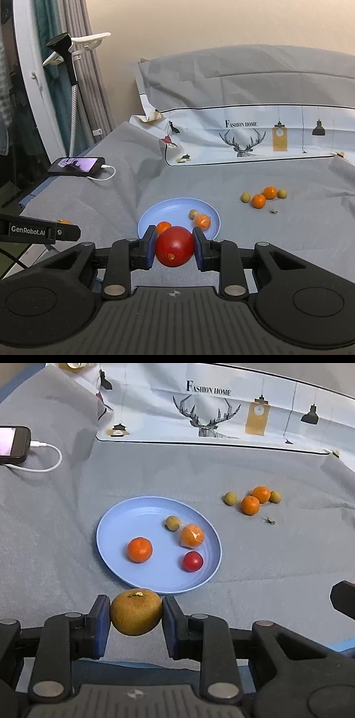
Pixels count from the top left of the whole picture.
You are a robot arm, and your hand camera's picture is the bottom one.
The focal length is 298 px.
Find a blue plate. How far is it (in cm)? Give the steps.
Location: (114, 527)
Edge pixels: (97, 526), (219, 563)
Apparent size = √((219 − 97)² + (563 − 526)²) = 127 px
True size ≈ 19.8 cm
Distance from the camera = focal length × true size ÷ apparent size = 298 × 19.8 ÷ 127 = 46.5 cm
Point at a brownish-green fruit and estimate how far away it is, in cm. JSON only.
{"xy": [136, 612], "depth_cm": 12.7}
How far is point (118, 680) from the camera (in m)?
0.332
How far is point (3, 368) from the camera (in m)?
0.893
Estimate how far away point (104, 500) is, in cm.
53.0
